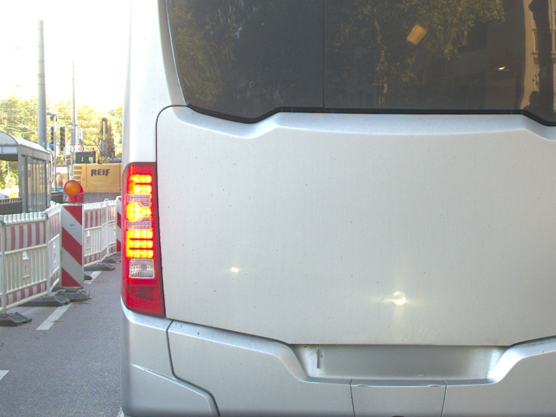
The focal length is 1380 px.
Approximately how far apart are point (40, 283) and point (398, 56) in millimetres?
10094

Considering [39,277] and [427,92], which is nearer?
[427,92]

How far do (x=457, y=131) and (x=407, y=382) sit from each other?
111cm

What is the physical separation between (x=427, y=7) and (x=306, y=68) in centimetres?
60

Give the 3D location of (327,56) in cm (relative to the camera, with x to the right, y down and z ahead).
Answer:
(22, -66, 604)

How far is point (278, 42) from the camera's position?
6.07 meters

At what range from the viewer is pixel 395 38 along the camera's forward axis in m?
6.04

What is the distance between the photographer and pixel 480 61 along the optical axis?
6.04 meters

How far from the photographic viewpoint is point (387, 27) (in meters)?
6.10

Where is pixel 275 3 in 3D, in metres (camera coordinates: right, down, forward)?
(-0.01, -0.90, 6.07)

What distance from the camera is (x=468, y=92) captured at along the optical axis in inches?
237

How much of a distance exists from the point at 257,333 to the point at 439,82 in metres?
1.36

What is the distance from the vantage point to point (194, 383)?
241 inches

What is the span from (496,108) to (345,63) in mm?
691

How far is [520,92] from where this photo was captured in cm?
605

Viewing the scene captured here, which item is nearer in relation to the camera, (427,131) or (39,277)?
(427,131)

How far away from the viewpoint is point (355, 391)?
20.0 feet

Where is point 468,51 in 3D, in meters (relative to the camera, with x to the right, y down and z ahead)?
(0.83, -0.68, 6.03)

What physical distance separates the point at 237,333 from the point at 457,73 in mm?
1490

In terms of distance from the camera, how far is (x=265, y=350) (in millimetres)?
6117

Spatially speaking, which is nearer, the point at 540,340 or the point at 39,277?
the point at 540,340
